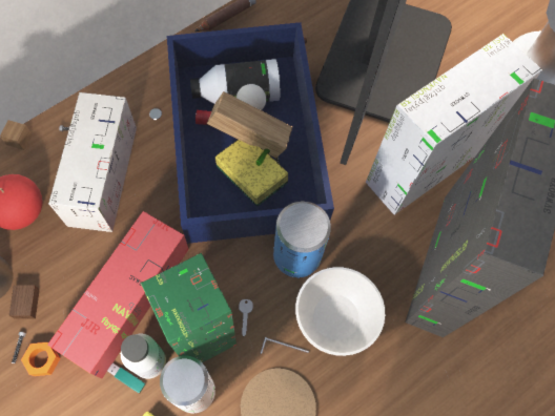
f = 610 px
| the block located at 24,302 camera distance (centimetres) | 79.7 |
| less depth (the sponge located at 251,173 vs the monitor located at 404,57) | sponge |
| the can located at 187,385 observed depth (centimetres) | 65.9 |
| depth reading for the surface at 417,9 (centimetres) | 100.9 |
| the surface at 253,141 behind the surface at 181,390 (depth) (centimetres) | 18.9 |
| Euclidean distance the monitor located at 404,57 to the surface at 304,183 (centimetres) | 26.8 |
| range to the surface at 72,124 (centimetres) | 82.2 |
